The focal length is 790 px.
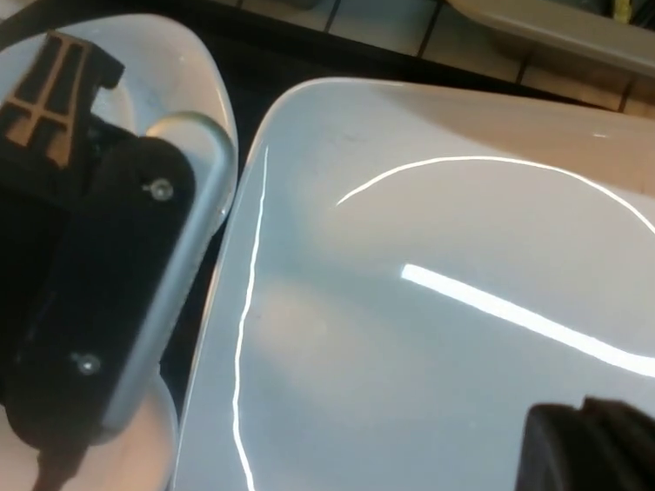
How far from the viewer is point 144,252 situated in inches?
7.49

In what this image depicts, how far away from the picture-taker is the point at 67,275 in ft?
0.622

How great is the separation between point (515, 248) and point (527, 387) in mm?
61

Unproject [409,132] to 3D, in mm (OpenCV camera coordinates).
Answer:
(37, -52, 365)

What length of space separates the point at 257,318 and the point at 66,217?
0.173 metres

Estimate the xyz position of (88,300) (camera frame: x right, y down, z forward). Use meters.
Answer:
(-0.058, 0.013, 0.190)

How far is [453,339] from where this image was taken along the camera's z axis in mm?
346

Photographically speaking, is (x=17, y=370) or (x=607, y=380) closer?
(x=17, y=370)

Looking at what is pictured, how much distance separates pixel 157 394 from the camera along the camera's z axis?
33.2cm

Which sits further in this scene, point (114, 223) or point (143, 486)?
point (143, 486)

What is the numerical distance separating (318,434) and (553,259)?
0.128 meters

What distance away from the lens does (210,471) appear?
33.6 cm

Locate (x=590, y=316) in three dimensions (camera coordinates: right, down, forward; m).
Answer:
(0.112, 0.031, 0.344)

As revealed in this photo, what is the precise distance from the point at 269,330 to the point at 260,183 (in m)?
0.067

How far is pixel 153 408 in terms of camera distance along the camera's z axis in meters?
0.335

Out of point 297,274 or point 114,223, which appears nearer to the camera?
point 114,223

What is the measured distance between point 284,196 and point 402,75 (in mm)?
81

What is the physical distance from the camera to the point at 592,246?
350 millimetres

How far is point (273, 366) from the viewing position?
1.147 feet

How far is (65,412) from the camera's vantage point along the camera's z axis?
7.62 inches

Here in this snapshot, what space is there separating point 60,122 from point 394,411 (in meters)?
0.185
